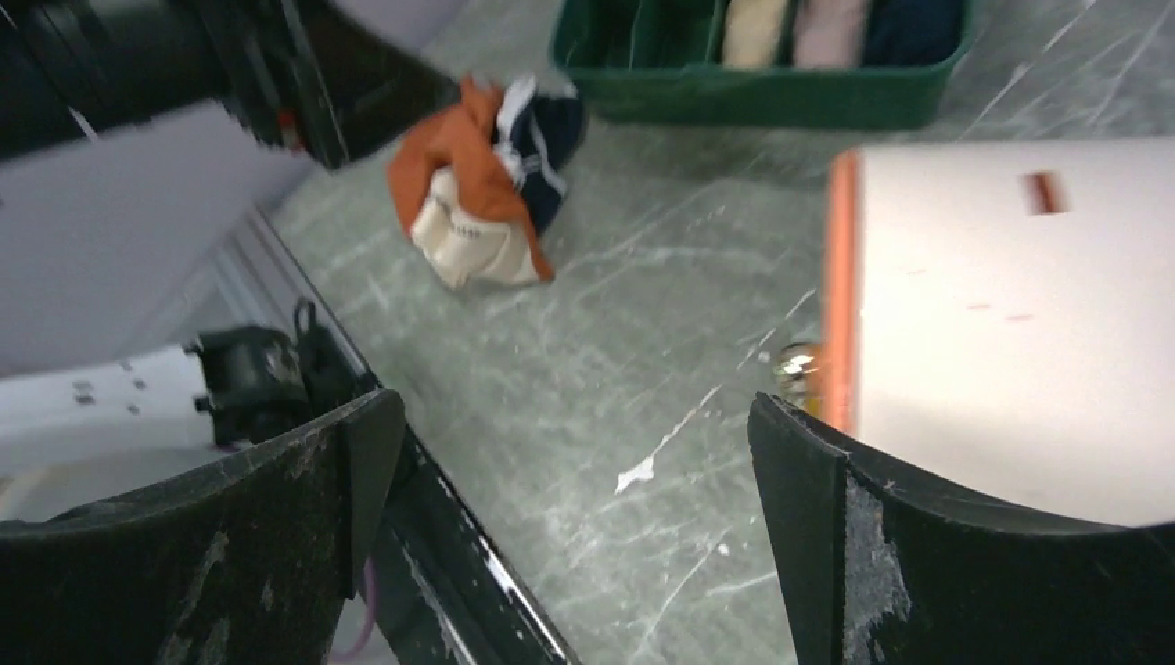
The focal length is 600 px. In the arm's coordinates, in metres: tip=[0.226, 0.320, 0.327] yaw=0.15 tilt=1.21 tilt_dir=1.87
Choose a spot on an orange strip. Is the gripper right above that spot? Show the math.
Orange strip: at (838, 384)
Spot straight below the gripper: (750, 484)
Gap right in the image ~ 0.063 m
Gap up in the image ~ 0.014 m
Image right, in the arm's axes = (cos(yaw), sin(yaw)) = (cos(0.15), sin(0.15)) = (0.989, 0.149)
Image up, in the arm's axes = (-sin(yaw), cos(yaw)) = (-0.149, 0.989)
Move = gap right * image right + gap up * image up = 0.063 * (0.989, 0.149) + 0.014 * (-0.149, 0.989) = (0.060, 0.023) m
Goal = tip + move = (0.226, 0.320) + (0.060, 0.023) = (0.286, 0.343) m
Length of the move = sqrt(0.060**2 + 0.023**2) = 0.064 m
Lined up (within 0.02 m)? 0.064 >= 0.02, so no
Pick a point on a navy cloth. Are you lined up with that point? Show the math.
Navy cloth: at (931, 35)
Spot straight below the gripper: (750, 484)
Gap right in the image ~ 0.153 m
Gap up in the image ~ 0.288 m
Image right, in the arm's axes = (cos(yaw), sin(yaw)) = (cos(0.15), sin(0.15)) = (0.989, 0.149)
Image up, in the arm's axes = (-sin(yaw), cos(yaw)) = (-0.149, 0.989)
Move = gap right * image right + gap up * image up = 0.153 * (0.989, 0.149) + 0.288 * (-0.149, 0.989) = (0.108, 0.308) m
Goal = tip + move = (0.226, 0.320) + (0.108, 0.308) = (0.334, 0.628) m
Length of the move = sqrt(0.108**2 + 0.308**2) = 0.326 m
Lined up (within 0.02 m)? 0.326 >= 0.02, so no
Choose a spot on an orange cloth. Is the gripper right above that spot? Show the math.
Orange cloth: at (446, 142)
Spot straight below the gripper: (750, 484)
Gap right in the image ~ -0.219 m
Gap up in the image ~ 0.279 m
Image right, in the arm's axes = (cos(yaw), sin(yaw)) = (cos(0.15), sin(0.15)) = (0.989, 0.149)
Image up, in the arm's axes = (-sin(yaw), cos(yaw)) = (-0.149, 0.989)
Move = gap right * image right + gap up * image up = -0.219 * (0.989, 0.149) + 0.279 * (-0.149, 0.989) = (-0.258, 0.243) m
Goal = tip + move = (0.226, 0.320) + (-0.258, 0.243) = (-0.032, 0.563) m
Length of the move = sqrt((-0.258)**2 + 0.243**2) = 0.354 m
Lined up (within 0.02 m)? 0.354 >= 0.02, so no
